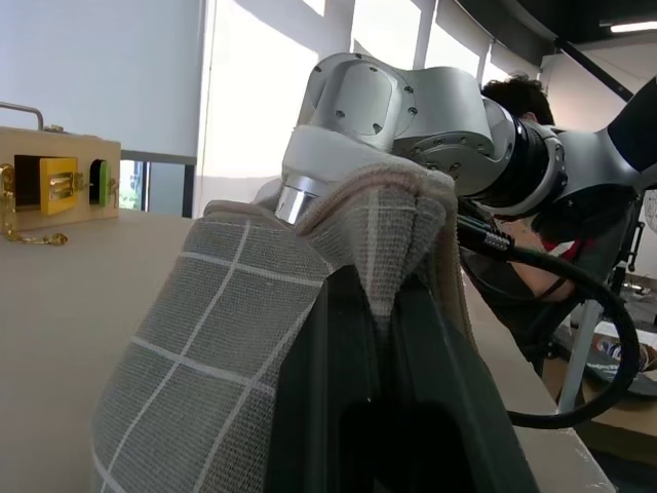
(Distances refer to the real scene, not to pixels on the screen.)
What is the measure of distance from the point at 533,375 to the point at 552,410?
0.046 meters

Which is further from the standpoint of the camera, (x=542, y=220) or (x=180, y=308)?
(x=542, y=220)

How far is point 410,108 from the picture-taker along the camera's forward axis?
21.4cm

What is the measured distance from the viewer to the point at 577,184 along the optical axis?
276 millimetres

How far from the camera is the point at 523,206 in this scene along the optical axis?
278mm

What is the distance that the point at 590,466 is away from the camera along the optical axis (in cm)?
19.0

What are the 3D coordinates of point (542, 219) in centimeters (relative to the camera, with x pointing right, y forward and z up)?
(15.7, 29.6, 2.1)

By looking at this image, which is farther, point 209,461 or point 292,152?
point 292,152

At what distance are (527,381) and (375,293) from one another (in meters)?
0.249

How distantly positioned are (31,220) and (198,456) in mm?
576

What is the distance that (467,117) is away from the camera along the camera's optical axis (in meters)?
0.217

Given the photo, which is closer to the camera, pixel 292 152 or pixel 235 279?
pixel 235 279

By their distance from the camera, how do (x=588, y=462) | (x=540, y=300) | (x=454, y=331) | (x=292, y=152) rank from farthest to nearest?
(x=540, y=300) → (x=588, y=462) → (x=292, y=152) → (x=454, y=331)

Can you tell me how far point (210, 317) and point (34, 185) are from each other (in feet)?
1.788

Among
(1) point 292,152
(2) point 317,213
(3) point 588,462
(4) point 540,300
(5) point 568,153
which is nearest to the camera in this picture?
(2) point 317,213

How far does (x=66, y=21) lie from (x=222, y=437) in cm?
115.2

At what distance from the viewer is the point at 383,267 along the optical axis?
7.6 cm

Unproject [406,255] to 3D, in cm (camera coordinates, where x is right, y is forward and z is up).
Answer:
(1.5, 7.9, -0.1)

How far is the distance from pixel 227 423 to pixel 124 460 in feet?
0.098

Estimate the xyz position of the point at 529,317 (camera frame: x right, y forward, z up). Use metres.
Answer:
(0.447, 0.900, -0.156)

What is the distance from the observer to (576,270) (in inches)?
6.54

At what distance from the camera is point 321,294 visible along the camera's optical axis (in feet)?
0.248

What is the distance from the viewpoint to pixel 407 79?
219mm
